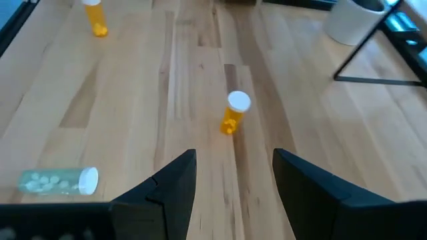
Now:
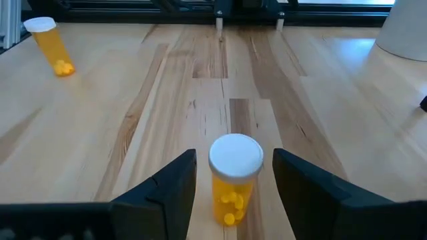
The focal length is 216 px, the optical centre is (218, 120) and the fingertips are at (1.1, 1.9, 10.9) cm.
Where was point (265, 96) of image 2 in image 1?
[246, 63]
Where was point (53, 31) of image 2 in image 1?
[99, 3]
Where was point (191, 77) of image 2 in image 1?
[196, 45]
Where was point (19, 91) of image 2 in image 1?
[73, 48]
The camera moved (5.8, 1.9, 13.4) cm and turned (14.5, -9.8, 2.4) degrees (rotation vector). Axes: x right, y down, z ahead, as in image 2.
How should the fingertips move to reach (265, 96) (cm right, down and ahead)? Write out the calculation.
In image 1: (246, 63)
Lens distortion: small
Without the rotation = (246, 63) rotated by (-14.5, 9.8, -2.4) degrees = (282, 116)
Parallax in y = 116 − 96 = 20 px
Pixels from centre = 116 − 120 = -4 px
Depth = (focal length × move down − pixels from centre × move ahead) / parallax = (216 × 1.9 − (-4) × 13.4) / 20 = (410.4 − (-53.6)) / 20 = 464 / 20 = 23.2 cm
Right of the camera = (x − centre x) × depth / focal length = (265 − 218) × 23.2 / 216 = 5.0 cm
Down from the camera = (y − centre y) × depth / focal length = (96 − 120) × 23.2 / 216 = -2.6 cm
Offset = (right, down, depth) − fingertips = (5.0, -2.6, 23.2) − (1.1, 1.9, 10.9) = (3.9, -4.5, 12.3) cm
Between the fingers? no
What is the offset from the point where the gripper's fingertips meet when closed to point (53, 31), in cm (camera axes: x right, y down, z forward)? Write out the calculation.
In image 1: (99, 3)
Lens distortion: small
Without the rotation = (99, 3) rotated by (-14.5, 9.8, -2.4) degrees = (149, 75)
Parallax in x = 149 − 53 = 96 px
Pixels from centre = 149 − 218 = -69 px
Depth = (focal length × move right − pixels from centre × move ahead) / parallax = (216 × 5.8 − (-69) × 13.4) / 96 = (1252.8 − (-924.6)) / 96 = 2177.4 / 96 = 22.7 cm
Right of the camera ≈ -17.6 cm
Down from the camera ≈ -9.6 cm
Offset = (right, down, depth) − fingertips = (-17.6, -9.6, 22.7) − (1.1, 1.9, 10.9) = (-18.7, -11.5, 11.8) cm
Between the fingers? no
